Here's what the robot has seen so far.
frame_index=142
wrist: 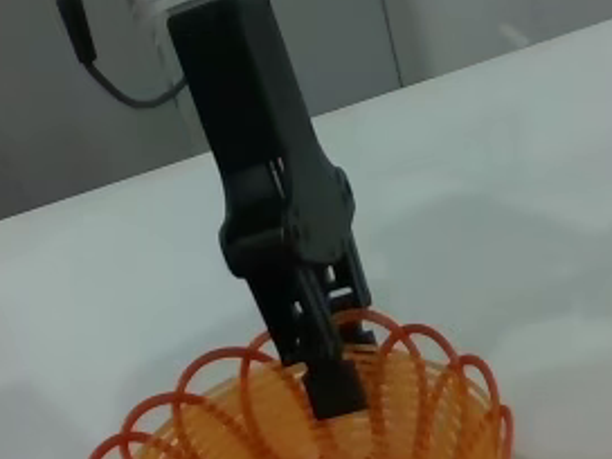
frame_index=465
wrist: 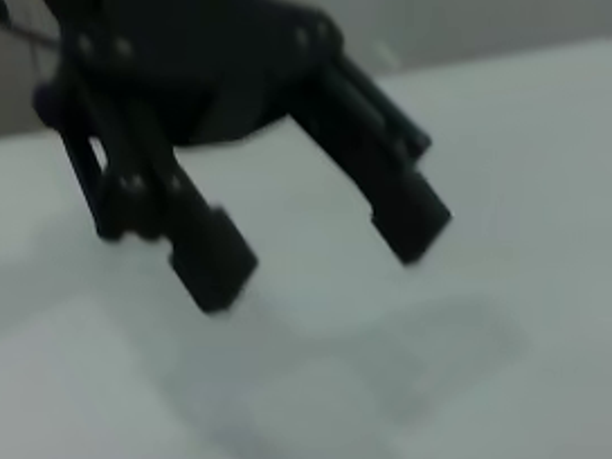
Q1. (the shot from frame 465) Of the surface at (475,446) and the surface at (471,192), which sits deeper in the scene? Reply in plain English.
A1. The surface at (471,192) sits farther back.

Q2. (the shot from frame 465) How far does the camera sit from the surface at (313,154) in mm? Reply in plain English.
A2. Roughly 755 mm.

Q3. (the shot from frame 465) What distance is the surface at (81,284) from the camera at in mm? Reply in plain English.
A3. I'd say 633 mm.

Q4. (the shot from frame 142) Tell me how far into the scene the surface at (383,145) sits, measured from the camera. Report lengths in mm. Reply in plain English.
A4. Maybe 779 mm.

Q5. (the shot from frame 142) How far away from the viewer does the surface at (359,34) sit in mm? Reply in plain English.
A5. The camera is 2228 mm from the surface at (359,34).

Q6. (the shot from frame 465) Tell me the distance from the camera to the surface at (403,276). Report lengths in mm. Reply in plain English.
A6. Roughly 633 mm.

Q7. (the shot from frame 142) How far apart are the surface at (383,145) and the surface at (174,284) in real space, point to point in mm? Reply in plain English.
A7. 166 mm or so.

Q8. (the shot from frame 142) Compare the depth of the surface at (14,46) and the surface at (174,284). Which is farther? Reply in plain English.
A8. I think the surface at (14,46).

